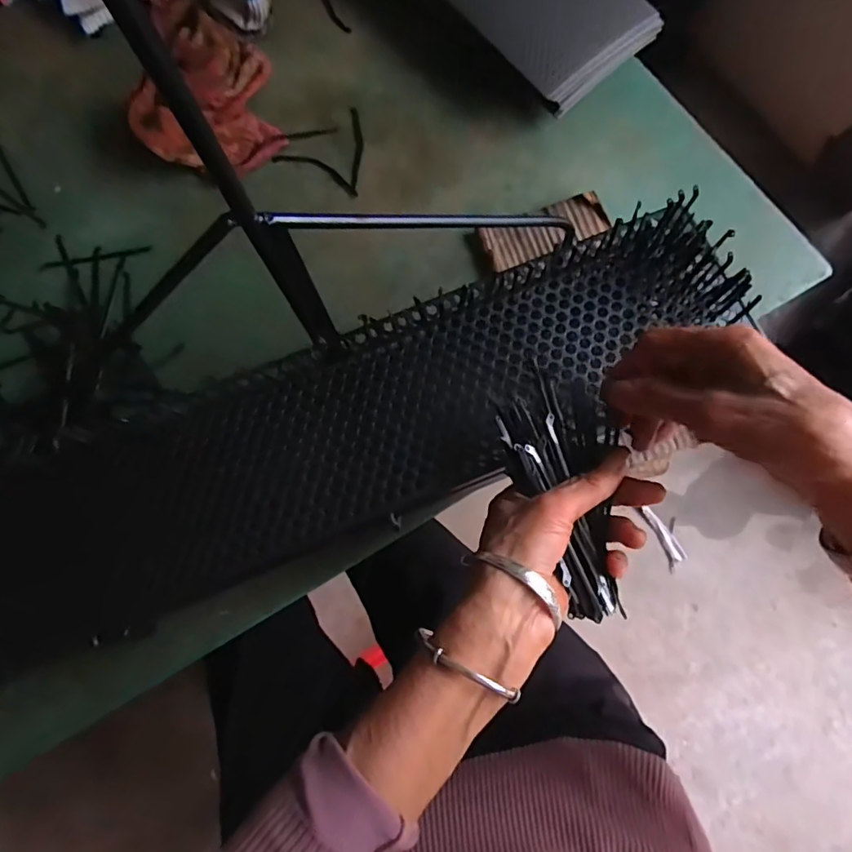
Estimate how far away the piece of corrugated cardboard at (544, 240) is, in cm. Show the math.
Endpoints: (477, 250), (602, 206)
Physical span ≈ 12.7 cm
Span in pixels = √((602 - 477)² + (250 - 206)²) = 133 px
Focal length ≈ 520 px
Distance from the camera = focal length × physical span / span in pixels = 520 × 12.7 / 133 = 49.7 cm
